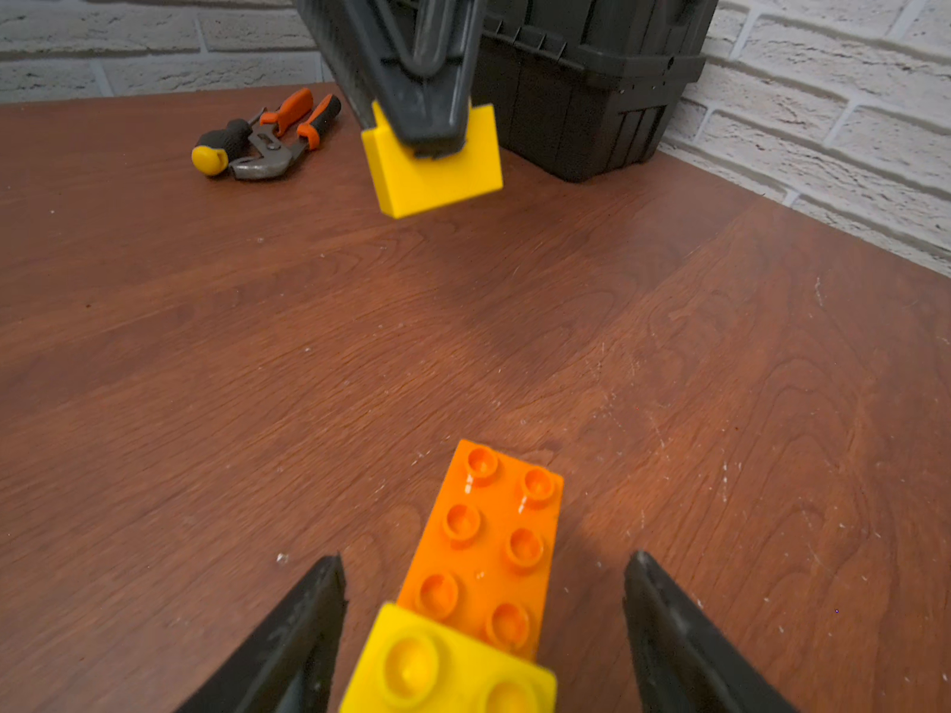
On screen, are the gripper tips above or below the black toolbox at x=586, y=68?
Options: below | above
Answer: below
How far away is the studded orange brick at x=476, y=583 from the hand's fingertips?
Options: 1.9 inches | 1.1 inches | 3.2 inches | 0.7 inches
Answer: 0.7 inches
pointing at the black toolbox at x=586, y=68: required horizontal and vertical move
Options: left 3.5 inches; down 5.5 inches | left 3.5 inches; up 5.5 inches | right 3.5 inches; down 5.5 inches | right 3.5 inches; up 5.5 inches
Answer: right 3.5 inches; up 5.5 inches
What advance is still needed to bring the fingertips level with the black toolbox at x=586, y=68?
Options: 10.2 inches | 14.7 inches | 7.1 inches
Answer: 14.7 inches
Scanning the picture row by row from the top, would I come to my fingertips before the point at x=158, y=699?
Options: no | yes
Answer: yes
